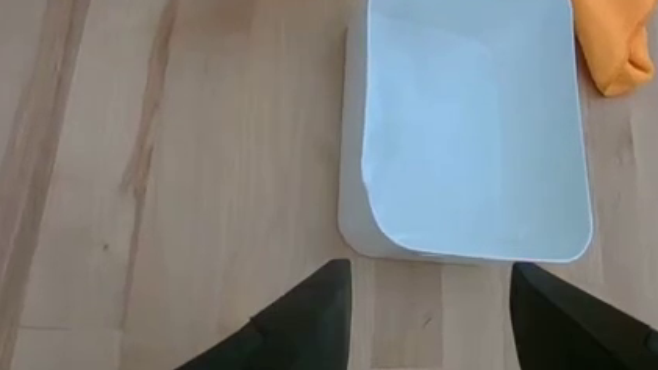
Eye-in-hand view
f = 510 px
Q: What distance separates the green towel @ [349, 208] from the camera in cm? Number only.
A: green towel not visible
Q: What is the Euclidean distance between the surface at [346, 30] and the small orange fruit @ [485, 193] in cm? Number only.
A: can't see any small orange fruit
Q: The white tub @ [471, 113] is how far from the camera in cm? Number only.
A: 37.0
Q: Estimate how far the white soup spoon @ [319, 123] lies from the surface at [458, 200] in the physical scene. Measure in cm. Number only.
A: can't see any white soup spoon
